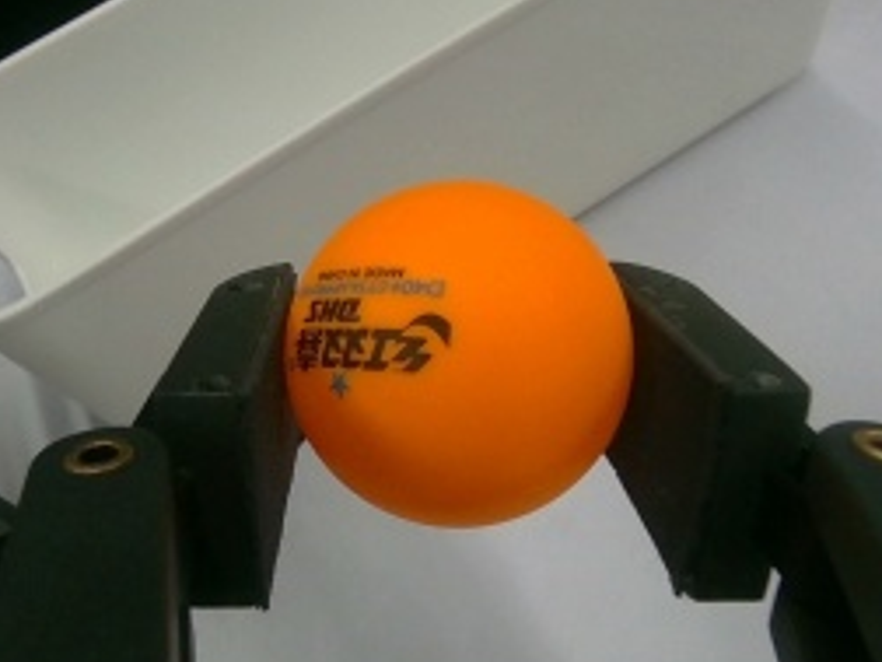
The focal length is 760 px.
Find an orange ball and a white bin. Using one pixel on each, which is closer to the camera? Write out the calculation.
Orange ball: at (460, 331), depth ≈ 7.8 cm
White bin: at (348, 61), depth ≈ 27.4 cm
Depths: 7.8 < 27.4
Closer: orange ball
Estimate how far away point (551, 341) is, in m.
0.080
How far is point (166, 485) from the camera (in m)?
0.068
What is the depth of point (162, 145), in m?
0.260
